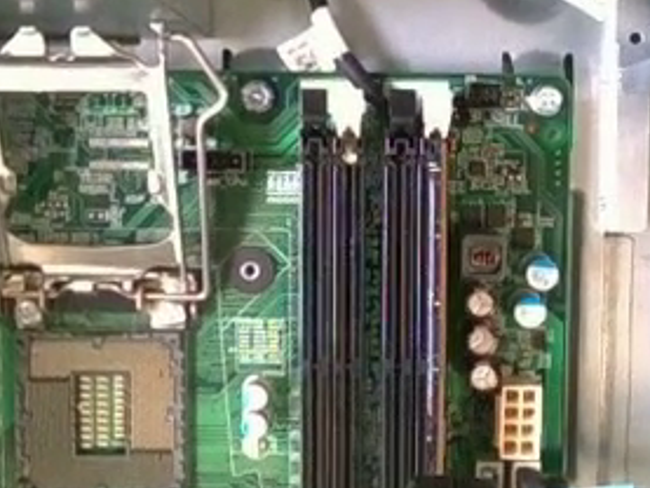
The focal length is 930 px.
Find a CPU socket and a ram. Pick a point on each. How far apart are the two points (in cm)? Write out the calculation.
CPU socket: pixel (97, 407), depth ≈ 23.6 cm
Ram: pixel (432, 327), depth ≈ 21.3 cm
Gap across the image ≈ 8.8 cm
Depth gap = 23.6 - 21.3 = 2.3 cm
Straight-line distance = sqrt(gap across the image^2 + depth gap^2) = sqrt(8.8^2 + 2.3^2) = 9.1 cm
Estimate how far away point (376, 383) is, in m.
0.234
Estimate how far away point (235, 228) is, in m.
0.234
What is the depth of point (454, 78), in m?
0.231
